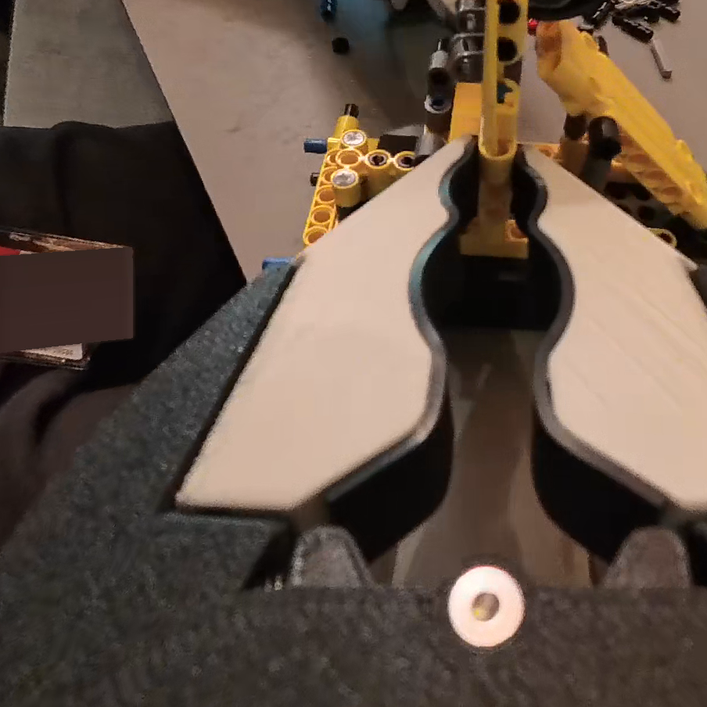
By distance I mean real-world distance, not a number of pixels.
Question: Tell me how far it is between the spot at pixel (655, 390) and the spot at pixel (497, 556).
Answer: 0.101 m

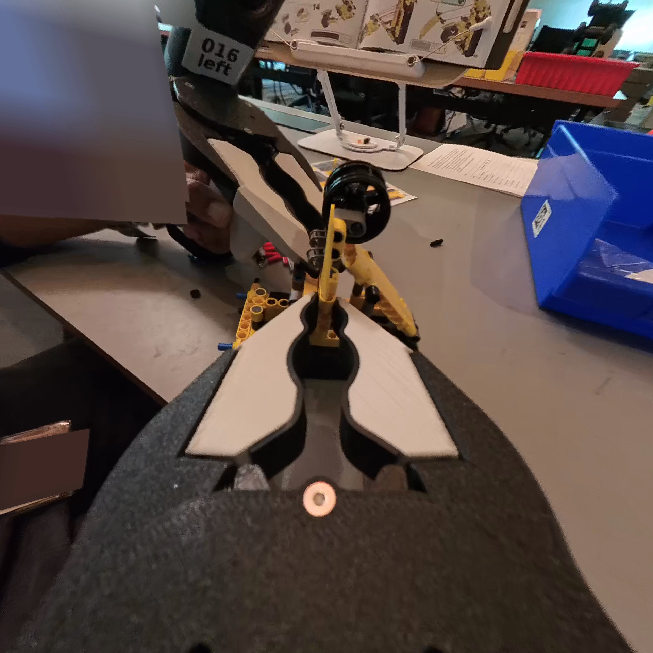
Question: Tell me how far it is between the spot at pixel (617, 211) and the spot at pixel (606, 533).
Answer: 0.456 m

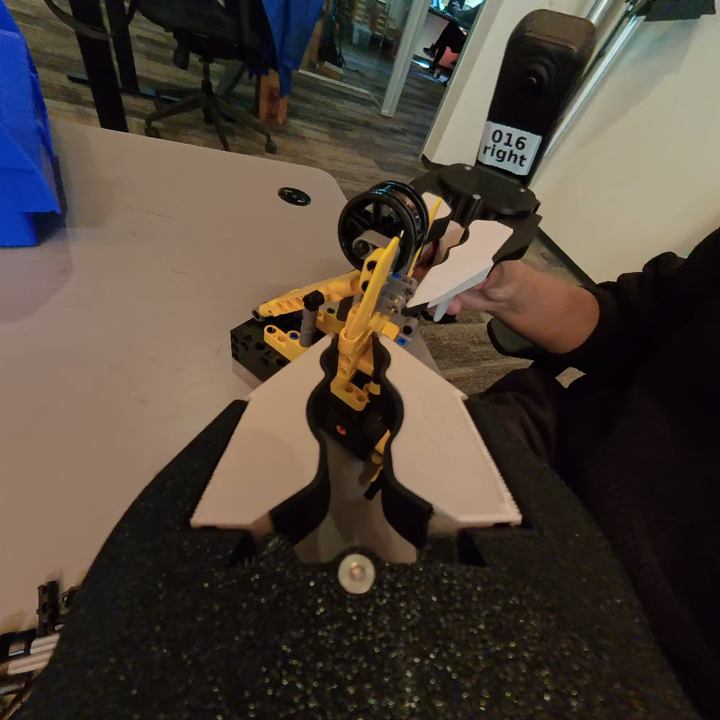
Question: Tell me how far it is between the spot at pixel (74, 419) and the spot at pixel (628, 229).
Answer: 2.743 m

